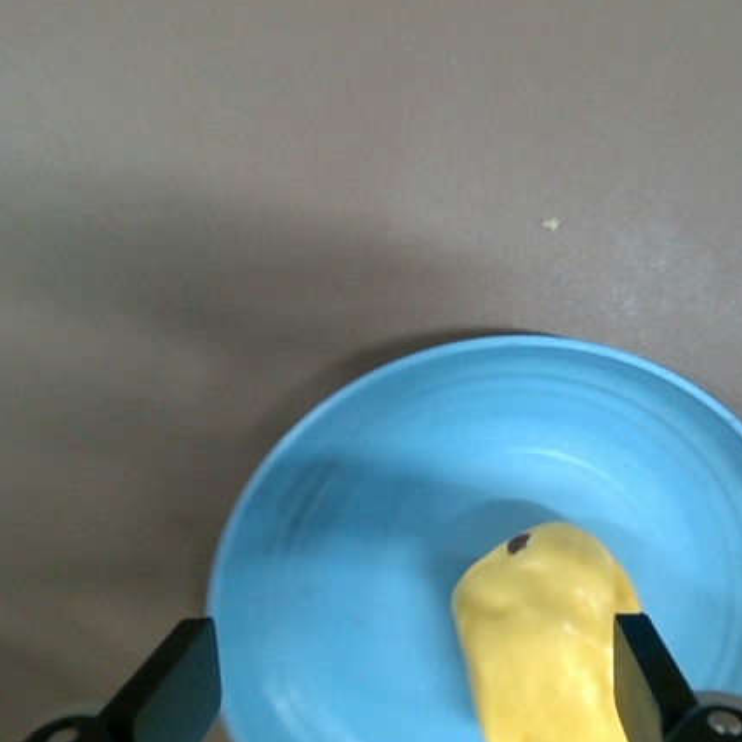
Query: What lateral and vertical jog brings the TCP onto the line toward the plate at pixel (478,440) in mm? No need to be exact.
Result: Move the gripper 17 mm right and 35 mm up.
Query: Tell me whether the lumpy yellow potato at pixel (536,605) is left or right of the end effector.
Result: Going by the photo, right.
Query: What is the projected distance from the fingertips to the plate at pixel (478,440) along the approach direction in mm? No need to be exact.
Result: That'd be 64 mm.
